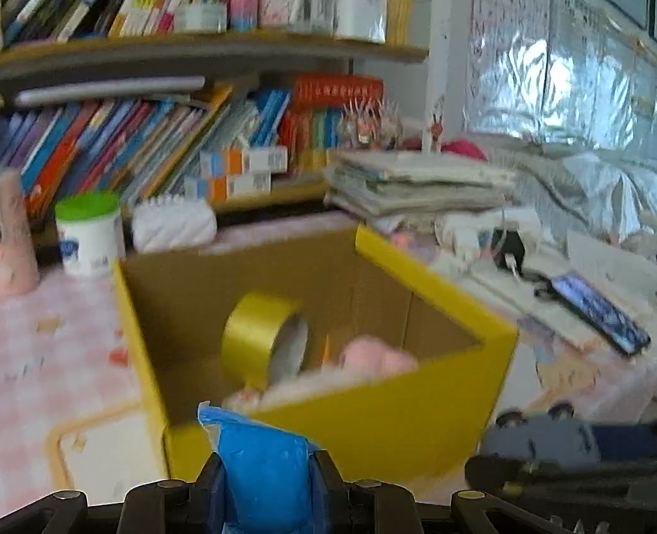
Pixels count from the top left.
Which of the two, the spot at pixel 539,261 or the spot at pixel 205,455, is further from the camera?
Answer: The spot at pixel 539,261
Point to a blue bag roll, then give the depth in centimetres. If something is missing from the image, reply "N/A".
Answer: 265,491, 11.7 cm
What is the Euclidean distance between the spot at pixel 543,209 and the spot at pixel 437,63?
Answer: 66.0 cm
